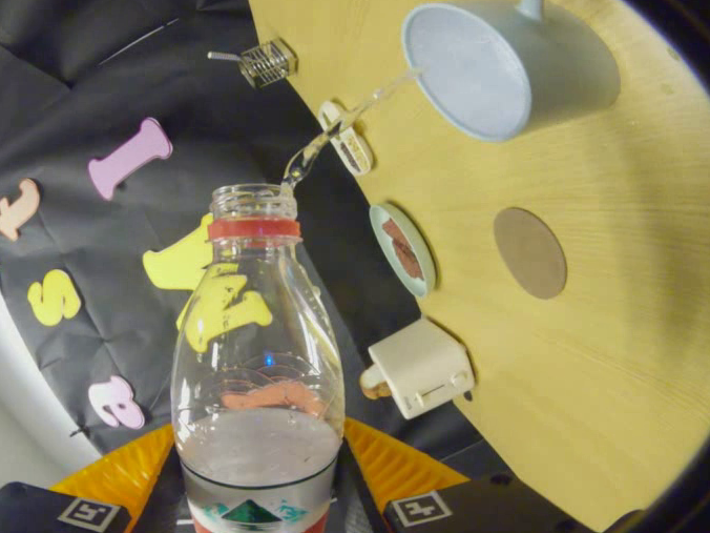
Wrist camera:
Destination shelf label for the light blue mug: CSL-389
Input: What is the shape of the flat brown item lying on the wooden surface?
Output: The flat brown item is round, like a disc.
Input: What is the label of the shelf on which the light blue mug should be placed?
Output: The light blue mug should be placed on the shelf labelled CSL-389.
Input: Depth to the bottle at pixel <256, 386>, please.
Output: ~8.8 centimeters.
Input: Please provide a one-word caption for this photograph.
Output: Pouring
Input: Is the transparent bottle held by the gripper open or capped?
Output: The transparent bottle is open, with no cap on its mouth.
